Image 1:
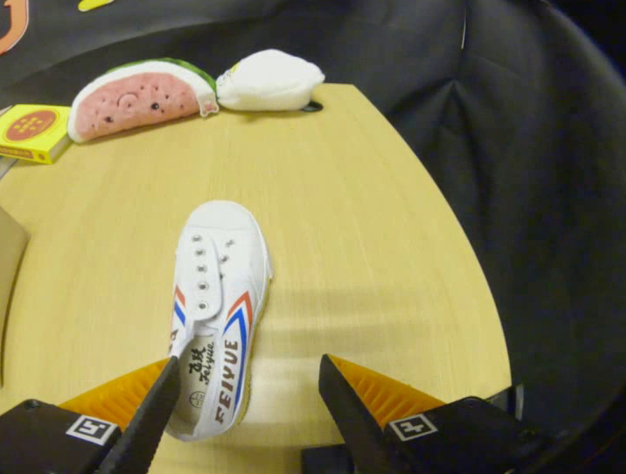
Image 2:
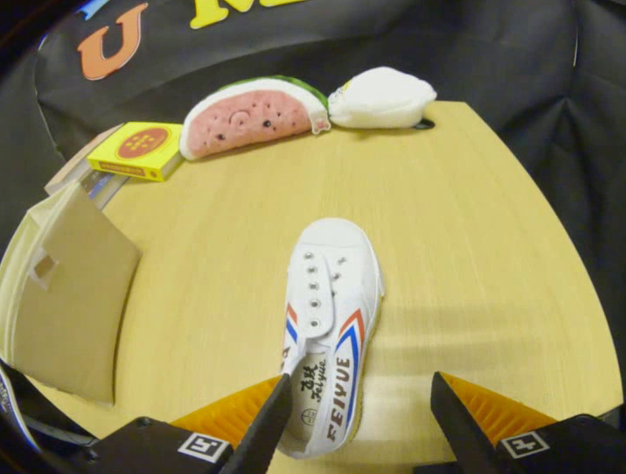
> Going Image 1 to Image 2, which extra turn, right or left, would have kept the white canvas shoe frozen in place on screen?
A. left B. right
B. right
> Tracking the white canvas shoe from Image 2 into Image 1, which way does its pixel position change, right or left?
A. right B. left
B. left
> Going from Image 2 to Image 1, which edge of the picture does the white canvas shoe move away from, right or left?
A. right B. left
A. right
